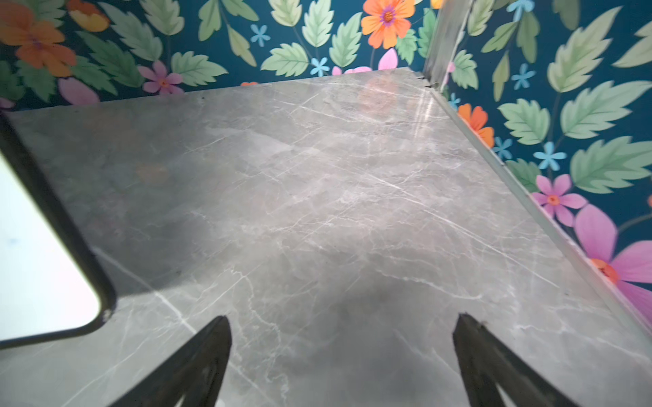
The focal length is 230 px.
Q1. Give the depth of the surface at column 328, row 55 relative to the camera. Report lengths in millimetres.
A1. 395 mm.

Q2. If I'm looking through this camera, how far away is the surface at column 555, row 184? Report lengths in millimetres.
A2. 277 mm.

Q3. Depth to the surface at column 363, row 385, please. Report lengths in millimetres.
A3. 152 mm.

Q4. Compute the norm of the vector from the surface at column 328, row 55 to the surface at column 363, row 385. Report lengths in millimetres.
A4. 424 mm.

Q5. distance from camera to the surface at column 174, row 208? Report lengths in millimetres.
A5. 236 mm.

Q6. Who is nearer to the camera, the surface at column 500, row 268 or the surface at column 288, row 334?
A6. The surface at column 288, row 334.

